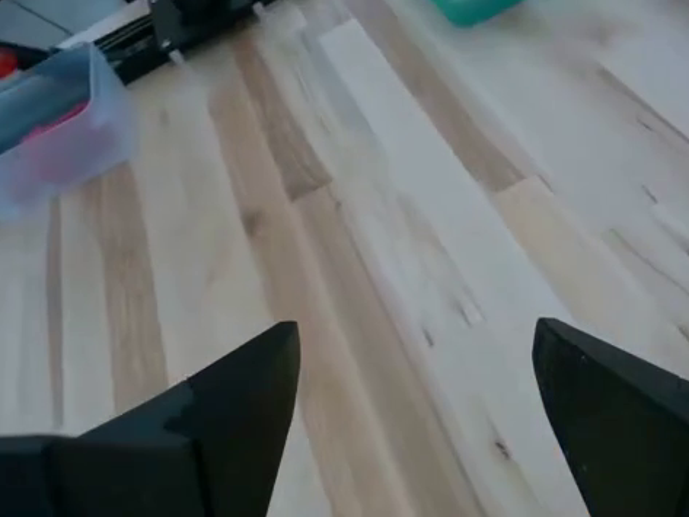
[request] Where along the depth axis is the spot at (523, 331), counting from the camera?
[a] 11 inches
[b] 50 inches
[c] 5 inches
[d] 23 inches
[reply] [a] 11 inches
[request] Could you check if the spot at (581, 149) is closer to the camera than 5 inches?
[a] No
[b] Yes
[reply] [a] No
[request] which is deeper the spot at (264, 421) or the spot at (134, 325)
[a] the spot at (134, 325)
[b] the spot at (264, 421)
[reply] [a] the spot at (134, 325)
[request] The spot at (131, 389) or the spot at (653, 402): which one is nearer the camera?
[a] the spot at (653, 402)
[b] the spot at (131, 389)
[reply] [a] the spot at (653, 402)
